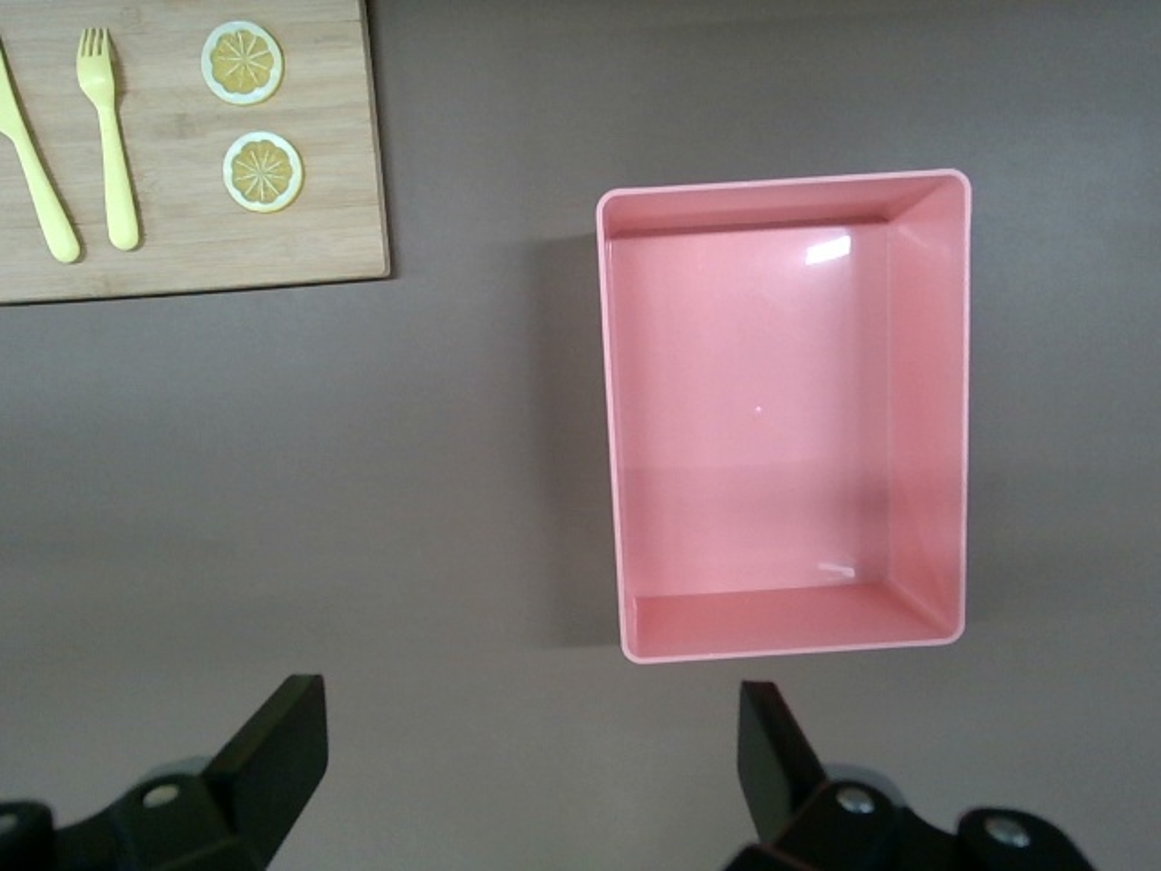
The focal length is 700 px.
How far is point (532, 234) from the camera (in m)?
0.54
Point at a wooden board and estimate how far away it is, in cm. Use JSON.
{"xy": [204, 244], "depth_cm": 53.7}
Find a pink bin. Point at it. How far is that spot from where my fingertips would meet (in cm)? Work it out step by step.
Where the fingertips would meet: pixel (538, 694), depth ≈ 16.4 cm
Pink bin: pixel (788, 316), depth ≈ 55.0 cm
Forward = object depth - fingertip depth = 55.0 - 16.4 = 38.6 cm
Right of the fingertips ≈ 17.0 cm
Down from the fingertips ≈ -15.5 cm
Distance = sqrt(forward^2 + right^2 + down^2) = sqrt(38.6^2 + 17.0^2 + (-15.5)^2) = 44.9 cm
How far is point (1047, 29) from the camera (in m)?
0.52
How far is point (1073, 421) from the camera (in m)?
0.56
